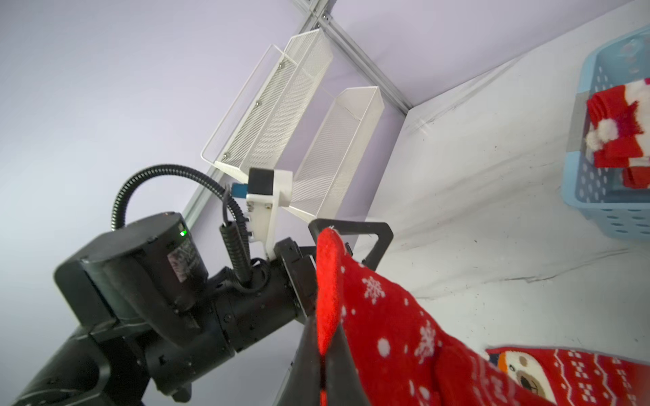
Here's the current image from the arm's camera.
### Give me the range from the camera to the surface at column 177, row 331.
Roughly 0.144 m.

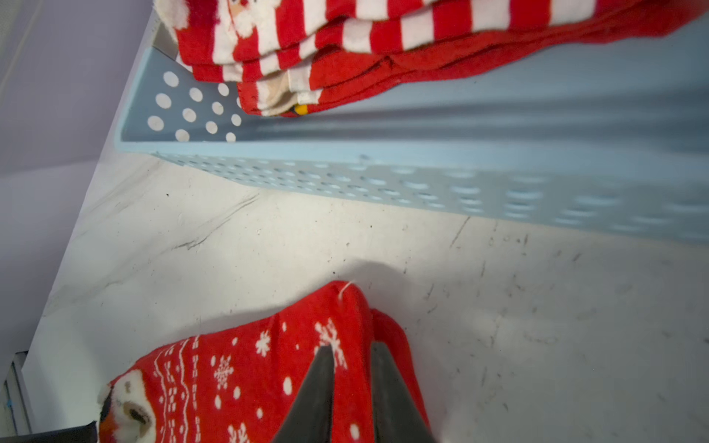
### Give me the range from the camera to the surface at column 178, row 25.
Roughly 0.148 m.

